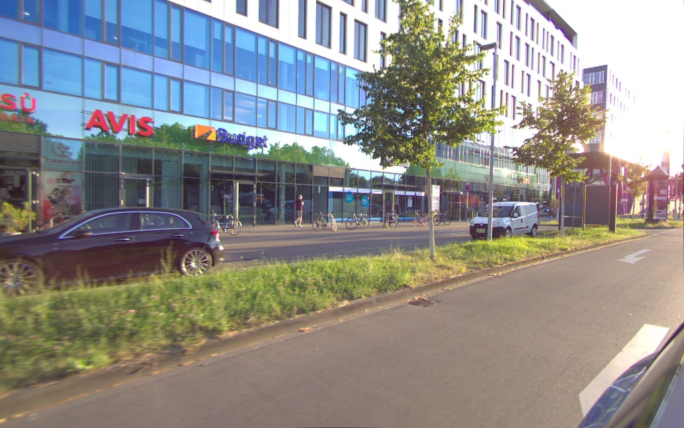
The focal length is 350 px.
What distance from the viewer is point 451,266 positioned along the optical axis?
320 inches

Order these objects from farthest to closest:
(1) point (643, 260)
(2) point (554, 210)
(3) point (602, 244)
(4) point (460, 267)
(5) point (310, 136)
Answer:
(2) point (554, 210)
(5) point (310, 136)
(3) point (602, 244)
(1) point (643, 260)
(4) point (460, 267)

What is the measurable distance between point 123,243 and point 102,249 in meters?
0.33

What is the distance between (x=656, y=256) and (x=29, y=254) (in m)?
15.9

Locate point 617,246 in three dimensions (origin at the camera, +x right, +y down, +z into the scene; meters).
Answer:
(11.13, 1.39, 14.05)

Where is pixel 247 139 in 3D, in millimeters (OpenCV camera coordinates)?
(-4968, -3726, 19504)

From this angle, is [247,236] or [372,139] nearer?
[372,139]

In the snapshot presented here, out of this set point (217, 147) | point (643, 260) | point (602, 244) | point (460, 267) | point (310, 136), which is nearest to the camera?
point (460, 267)

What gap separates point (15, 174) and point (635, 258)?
77.7 ft

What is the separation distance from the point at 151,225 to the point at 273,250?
14.3 ft

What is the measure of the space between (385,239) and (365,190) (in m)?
10.9

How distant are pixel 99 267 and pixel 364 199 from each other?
2096cm

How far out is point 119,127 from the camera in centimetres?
1562

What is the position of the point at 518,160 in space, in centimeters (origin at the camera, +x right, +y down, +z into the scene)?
(825, -217, 1614)

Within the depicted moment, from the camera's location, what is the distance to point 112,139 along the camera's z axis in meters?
15.8

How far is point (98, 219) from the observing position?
618cm

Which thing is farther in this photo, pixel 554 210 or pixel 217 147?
pixel 554 210

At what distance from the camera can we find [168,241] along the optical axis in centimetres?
683

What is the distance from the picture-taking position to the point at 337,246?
1316cm

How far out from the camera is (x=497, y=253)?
10082 mm

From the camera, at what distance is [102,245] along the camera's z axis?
6.09 m

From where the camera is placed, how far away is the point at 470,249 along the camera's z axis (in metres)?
10.7
